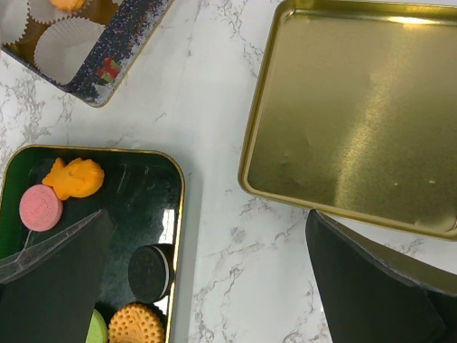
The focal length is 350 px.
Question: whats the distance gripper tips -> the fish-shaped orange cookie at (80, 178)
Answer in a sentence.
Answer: Measured at the fingertips, my distance to the fish-shaped orange cookie at (80, 178) is 202 millimetres.

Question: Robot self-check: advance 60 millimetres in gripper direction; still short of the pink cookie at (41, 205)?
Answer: yes

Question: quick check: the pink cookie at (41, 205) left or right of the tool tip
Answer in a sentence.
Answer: Relative to my fingers, the pink cookie at (41, 205) is on my left.

